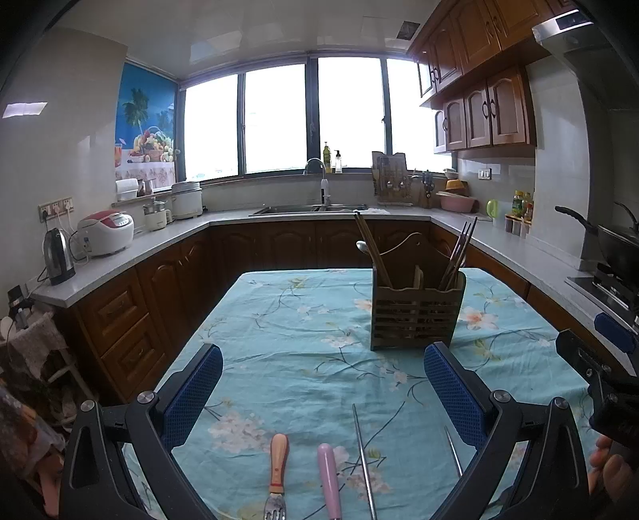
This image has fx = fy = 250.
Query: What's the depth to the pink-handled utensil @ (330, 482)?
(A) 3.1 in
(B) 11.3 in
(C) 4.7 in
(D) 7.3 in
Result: (D) 7.3 in
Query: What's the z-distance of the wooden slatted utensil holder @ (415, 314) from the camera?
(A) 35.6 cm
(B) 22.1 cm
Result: (A) 35.6 cm
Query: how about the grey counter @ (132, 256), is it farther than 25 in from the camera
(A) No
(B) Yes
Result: (B) Yes
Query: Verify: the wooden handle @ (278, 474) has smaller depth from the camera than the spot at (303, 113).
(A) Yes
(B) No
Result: (A) Yes
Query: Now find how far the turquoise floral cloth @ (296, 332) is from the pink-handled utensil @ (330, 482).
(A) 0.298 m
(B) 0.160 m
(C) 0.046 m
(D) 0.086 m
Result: (A) 0.298 m
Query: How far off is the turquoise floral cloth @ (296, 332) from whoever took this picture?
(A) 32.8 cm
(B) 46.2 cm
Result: (B) 46.2 cm
